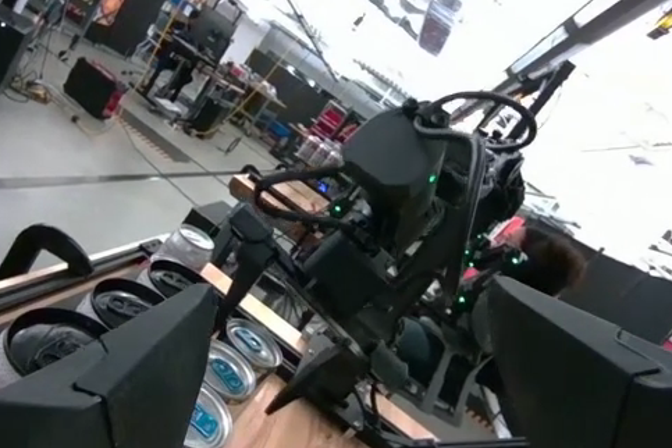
Q1. which way to nudge the arm for the can at (230, 376), left or right
A1. Aligning the TCP with the can at (230, 376) requires a shift to the left.

Q2. if the hand moves 8.5 cm straight ahead, does it still fall short of the can at (230, 376)
(Y/N)
A2. Y

